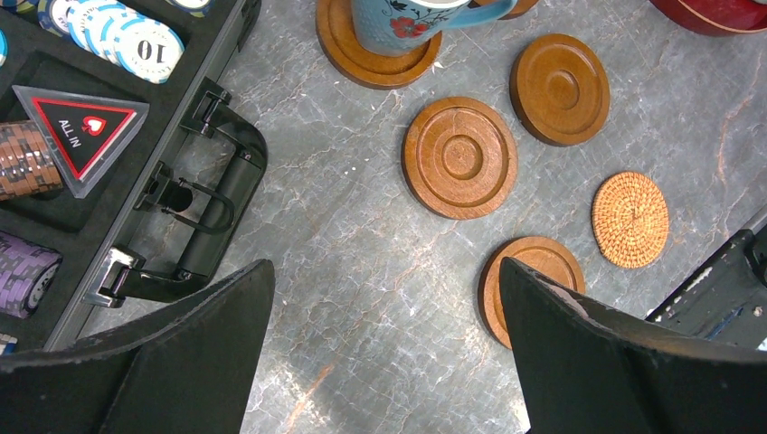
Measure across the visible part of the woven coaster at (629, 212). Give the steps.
True size: about 9.9 cm
Opposite edges: (630, 172), (630, 268)
Size in the image = 268 - 172 = 96 px
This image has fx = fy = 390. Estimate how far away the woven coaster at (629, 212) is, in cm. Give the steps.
Distance = focal length * true size / size in the image = 390 * 9.9 / 96 = 40.2 cm
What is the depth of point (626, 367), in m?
0.071
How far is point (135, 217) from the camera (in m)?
0.249
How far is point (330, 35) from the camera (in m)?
0.317
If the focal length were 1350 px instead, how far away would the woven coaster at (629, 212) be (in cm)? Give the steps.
Distance = focal length * true size / size in the image = 1350 * 9.9 / 96 = 139.2 cm
